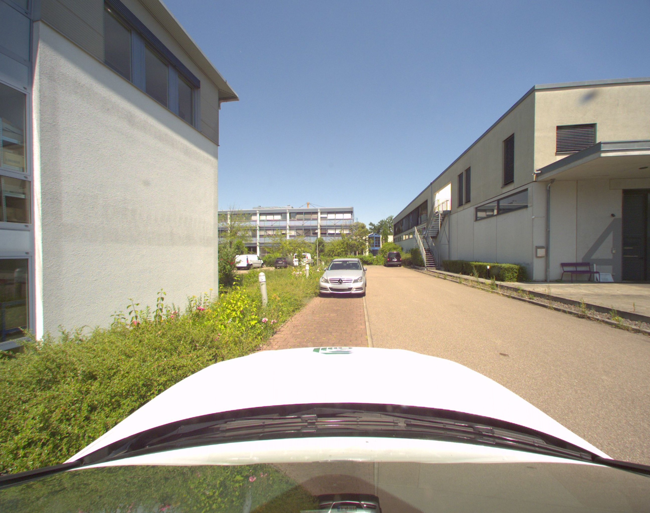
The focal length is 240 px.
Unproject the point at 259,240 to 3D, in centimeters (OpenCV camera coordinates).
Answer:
(-1356, -284, 4741)

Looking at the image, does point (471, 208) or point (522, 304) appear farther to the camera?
point (471, 208)

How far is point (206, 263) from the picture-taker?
32.3 feet

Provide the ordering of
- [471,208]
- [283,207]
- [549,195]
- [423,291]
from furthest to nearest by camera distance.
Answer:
[283,207] → [471,208] → [549,195] → [423,291]

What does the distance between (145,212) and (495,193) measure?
17388 mm

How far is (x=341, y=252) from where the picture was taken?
34770mm

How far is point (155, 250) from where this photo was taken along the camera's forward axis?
296 inches

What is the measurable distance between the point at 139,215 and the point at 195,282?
124 inches

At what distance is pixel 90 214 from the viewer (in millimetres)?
5771

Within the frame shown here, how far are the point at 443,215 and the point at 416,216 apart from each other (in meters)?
12.1

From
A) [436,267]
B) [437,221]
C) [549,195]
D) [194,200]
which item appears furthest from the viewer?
[437,221]

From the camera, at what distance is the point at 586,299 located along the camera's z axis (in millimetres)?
7137

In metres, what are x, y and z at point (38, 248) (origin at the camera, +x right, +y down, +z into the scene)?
(-5.89, -0.13, 4.93)

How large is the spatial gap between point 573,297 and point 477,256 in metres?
10.1

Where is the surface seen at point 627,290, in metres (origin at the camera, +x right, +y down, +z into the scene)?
(10.63, 1.27, 8.69)

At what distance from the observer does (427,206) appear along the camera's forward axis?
2878cm

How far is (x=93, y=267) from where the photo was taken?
5.81 m

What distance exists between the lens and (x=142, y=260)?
7.06 meters

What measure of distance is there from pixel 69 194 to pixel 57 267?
1.61 meters

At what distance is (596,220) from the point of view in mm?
11236

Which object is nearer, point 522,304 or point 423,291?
point 522,304

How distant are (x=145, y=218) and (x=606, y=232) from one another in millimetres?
18597

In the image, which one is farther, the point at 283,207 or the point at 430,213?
the point at 283,207
